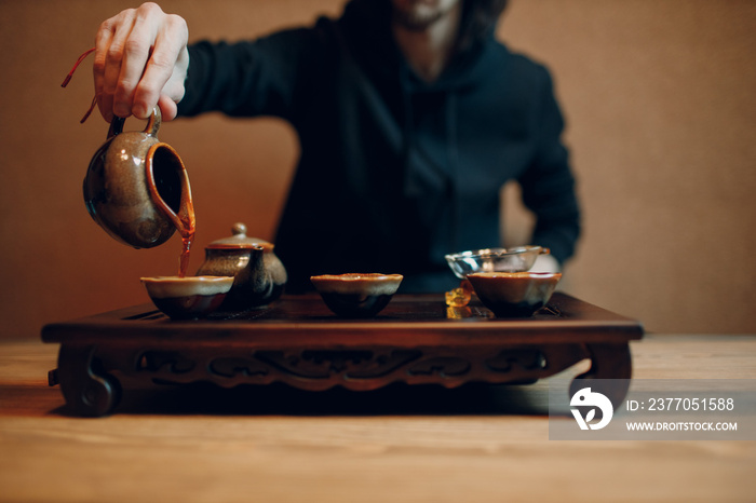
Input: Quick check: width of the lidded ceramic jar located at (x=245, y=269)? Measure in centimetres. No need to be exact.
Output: 7 cm
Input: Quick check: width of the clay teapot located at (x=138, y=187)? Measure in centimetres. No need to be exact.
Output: 10 cm
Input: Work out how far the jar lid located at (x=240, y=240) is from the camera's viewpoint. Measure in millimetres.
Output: 545 mm
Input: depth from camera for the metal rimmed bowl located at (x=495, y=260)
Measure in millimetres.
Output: 628 mm
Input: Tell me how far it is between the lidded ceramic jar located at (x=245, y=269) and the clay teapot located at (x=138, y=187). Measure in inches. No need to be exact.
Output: 4 in
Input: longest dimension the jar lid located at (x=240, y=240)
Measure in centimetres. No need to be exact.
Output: 5 cm
